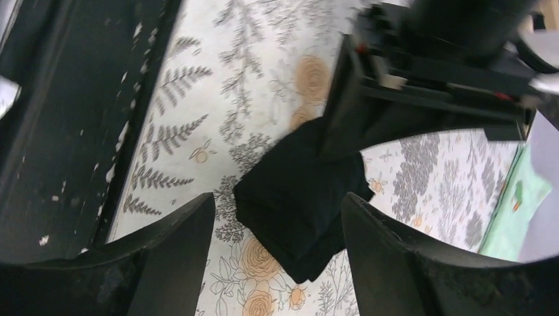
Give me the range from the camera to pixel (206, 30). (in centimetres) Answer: 19.4
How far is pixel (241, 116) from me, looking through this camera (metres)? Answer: 0.212
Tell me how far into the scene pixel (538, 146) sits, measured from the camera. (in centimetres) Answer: 61.0
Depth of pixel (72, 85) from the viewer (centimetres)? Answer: 15.2
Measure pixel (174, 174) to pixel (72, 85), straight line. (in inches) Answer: 2.8
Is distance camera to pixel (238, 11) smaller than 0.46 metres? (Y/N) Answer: Y.
